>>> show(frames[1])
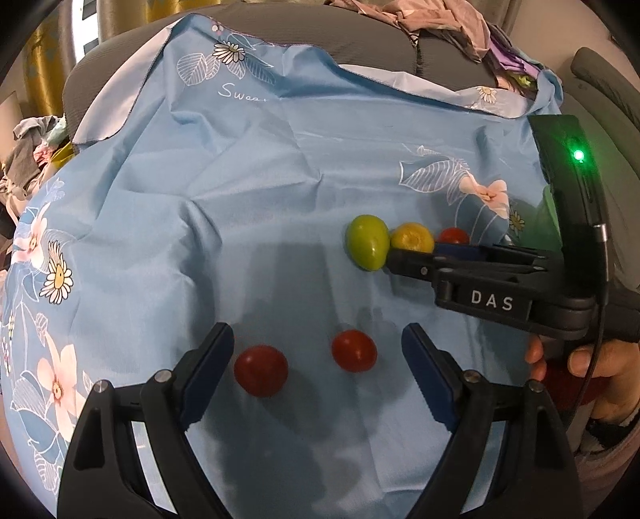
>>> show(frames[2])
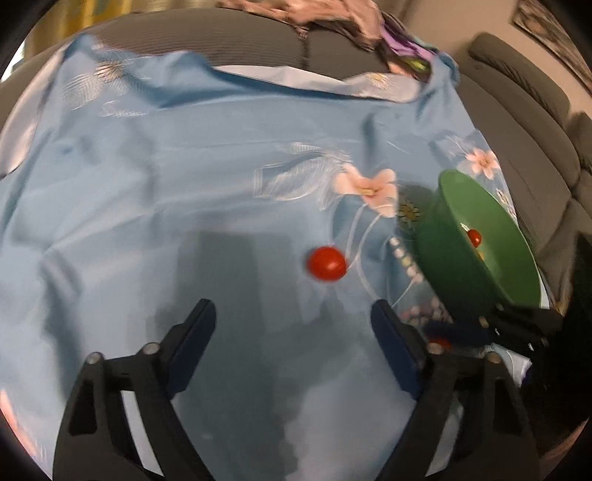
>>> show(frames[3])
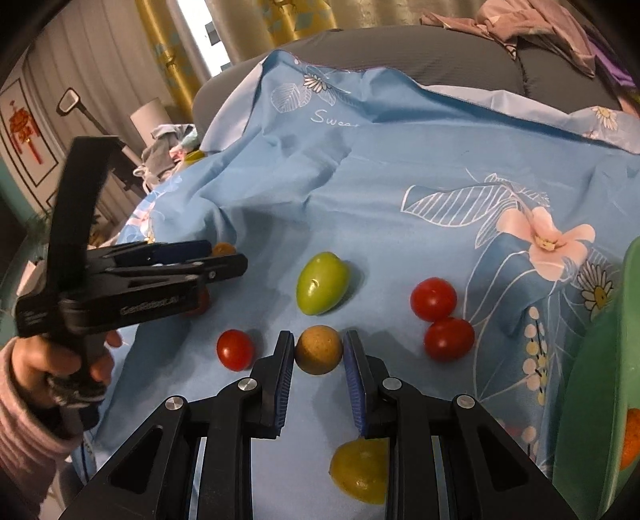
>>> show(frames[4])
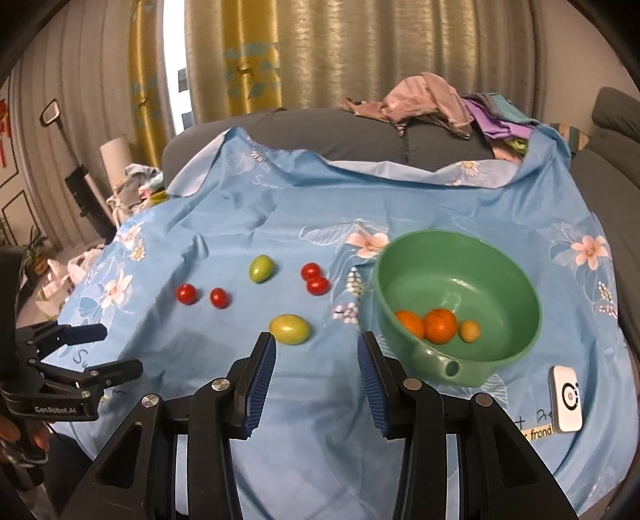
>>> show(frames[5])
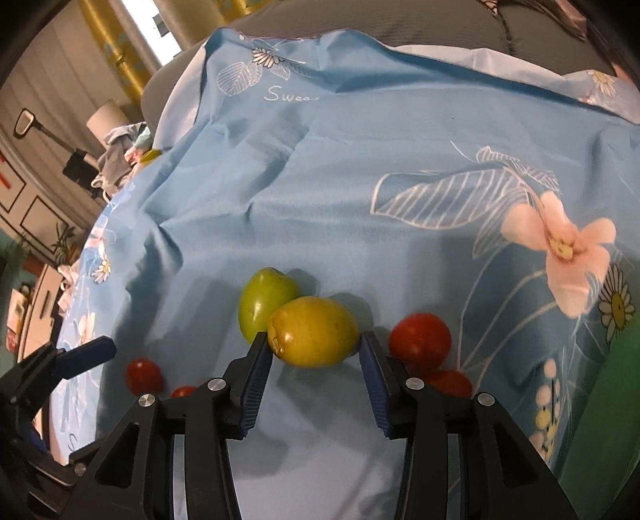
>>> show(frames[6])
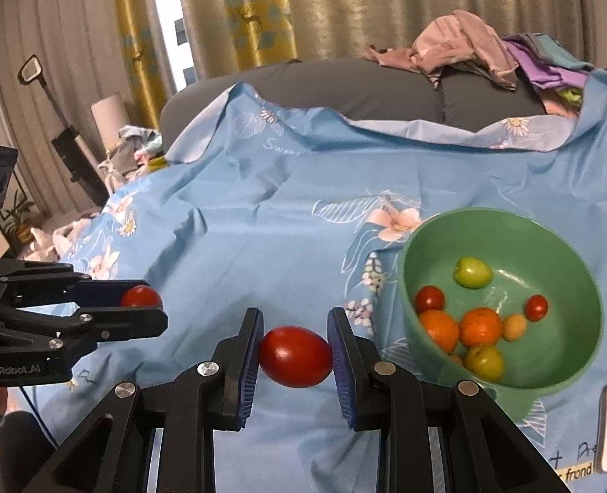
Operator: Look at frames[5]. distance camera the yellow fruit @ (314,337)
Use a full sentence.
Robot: The yellow fruit @ (314,337) appears at a camera distance of 10.2 centimetres.
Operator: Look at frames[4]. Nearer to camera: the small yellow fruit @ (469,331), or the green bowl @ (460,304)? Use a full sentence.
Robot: Between the small yellow fruit @ (469,331) and the green bowl @ (460,304), the lens is nearest to the small yellow fruit.
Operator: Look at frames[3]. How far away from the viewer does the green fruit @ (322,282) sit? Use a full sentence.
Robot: The distance between the lens and the green fruit @ (322,282) is 15.7 centimetres.
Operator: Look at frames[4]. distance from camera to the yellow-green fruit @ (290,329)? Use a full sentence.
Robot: The range from the camera to the yellow-green fruit @ (290,329) is 26.2 centimetres.
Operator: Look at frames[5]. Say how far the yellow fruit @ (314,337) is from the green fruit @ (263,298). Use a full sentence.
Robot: Taking depth into account, the yellow fruit @ (314,337) and the green fruit @ (263,298) are 3.9 centimetres apart.
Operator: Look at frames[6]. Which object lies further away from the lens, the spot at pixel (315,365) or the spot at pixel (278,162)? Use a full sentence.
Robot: Between the spot at pixel (315,365) and the spot at pixel (278,162), the one lying at greater depth is the spot at pixel (278,162).
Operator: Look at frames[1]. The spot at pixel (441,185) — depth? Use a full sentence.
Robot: The spot at pixel (441,185) appears at a camera distance of 23.7 centimetres.
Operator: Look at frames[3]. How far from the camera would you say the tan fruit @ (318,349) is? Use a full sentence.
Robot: Relative to the camera, the tan fruit @ (318,349) sits at a depth of 11.2 centimetres.
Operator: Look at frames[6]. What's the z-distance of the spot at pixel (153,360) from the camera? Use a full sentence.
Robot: The spot at pixel (153,360) lies at roughly 25.3 centimetres from the camera.
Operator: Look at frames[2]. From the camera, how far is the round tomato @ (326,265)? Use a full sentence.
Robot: The distance from the camera to the round tomato @ (326,265) comes out to 16.9 centimetres.
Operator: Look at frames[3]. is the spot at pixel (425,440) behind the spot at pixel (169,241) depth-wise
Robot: Nope
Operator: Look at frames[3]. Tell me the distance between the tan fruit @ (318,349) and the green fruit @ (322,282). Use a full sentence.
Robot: The segment joining the tan fruit @ (318,349) and the green fruit @ (322,282) has a length of 5.4 centimetres.
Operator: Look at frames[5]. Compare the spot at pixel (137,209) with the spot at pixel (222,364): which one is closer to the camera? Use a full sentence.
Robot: Out of the spot at pixel (137,209) and the spot at pixel (222,364), closest to the camera is the spot at pixel (222,364).
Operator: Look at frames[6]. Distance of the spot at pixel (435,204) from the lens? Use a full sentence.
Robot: The spot at pixel (435,204) is at a depth of 38.6 centimetres.
